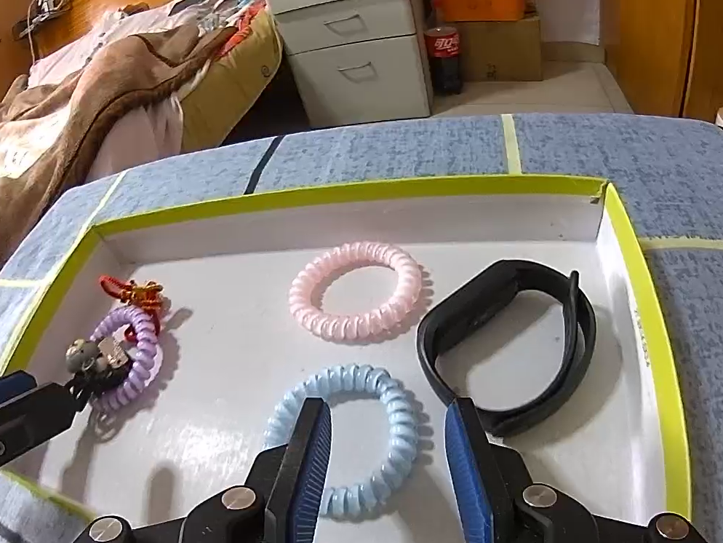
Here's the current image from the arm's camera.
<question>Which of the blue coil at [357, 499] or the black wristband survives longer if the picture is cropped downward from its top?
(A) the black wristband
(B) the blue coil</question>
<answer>(B) the blue coil</answer>
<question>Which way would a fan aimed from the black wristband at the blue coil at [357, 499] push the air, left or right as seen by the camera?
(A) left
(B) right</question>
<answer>(A) left</answer>
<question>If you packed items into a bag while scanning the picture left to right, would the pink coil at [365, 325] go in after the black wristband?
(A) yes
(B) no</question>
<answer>(B) no</answer>
